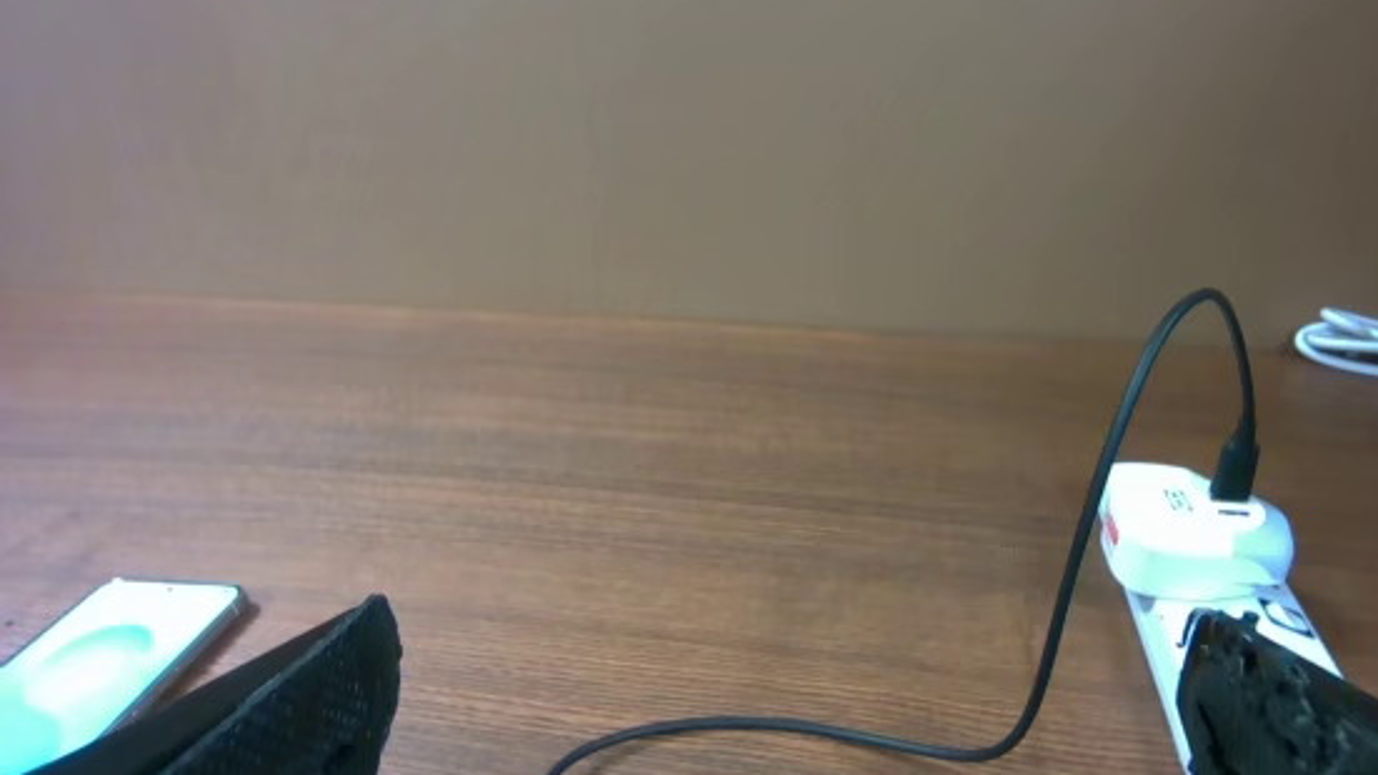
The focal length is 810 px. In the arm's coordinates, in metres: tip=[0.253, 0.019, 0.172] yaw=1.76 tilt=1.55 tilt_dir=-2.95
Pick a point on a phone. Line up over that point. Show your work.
Phone: pixel (103, 651)
Going straight down, the gripper lands: below the picture
Offset right in the picture ≈ -0.278 m
Offset up in the picture ≈ 0.167 m
Picture right, in the arm's axes = (cos(yaw), sin(yaw)) = (cos(1.76), sin(1.76)) = (-0.188, 0.982)
Picture up, in the arm's axes = (-sin(yaw), cos(yaw)) = (-0.982, -0.188)
Move = offset right · picture right + offset up · picture up = -0.278 · (-0.188, 0.982) + 0.167 · (-0.982, -0.188) = (-0.112, -0.304) m
Target = tip + move = (0.253, 0.019) + (-0.112, -0.304) = (0.141, -0.285) m
Distance to move = √((-0.112)² + (-0.304)²) = 0.324 m
Lined up before moving (within 0.02 m)? 0.324 ≥ 0.02, so no
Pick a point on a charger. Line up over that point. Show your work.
Charger: pixel (1196, 541)
Going straight down, the gripper lands: below the picture
Offset right in the picture ≈ 0.161 m
Offset up in the picture ≈ 0.188 m
Picture right, in the arm's axes = (cos(yaw), sin(yaw)) = (cos(1.76), sin(1.76)) = (-0.188, 0.982)
Picture up, in the arm's axes = (-sin(yaw), cos(yaw)) = (-0.982, -0.188)
Move = offset right · picture right + offset up · picture up = 0.161 · (-0.188, 0.982) + 0.188 · (-0.982, -0.188) = (-0.215, 0.123) m
Target = tip + move = (0.253, 0.019) + (-0.215, 0.123) = (0.038, 0.142) m
Distance to move = √((-0.215)² + 0.123²) = 0.248 m
Lined up before moving (within 0.02 m)? 0.248 ≥ 0.02, so no
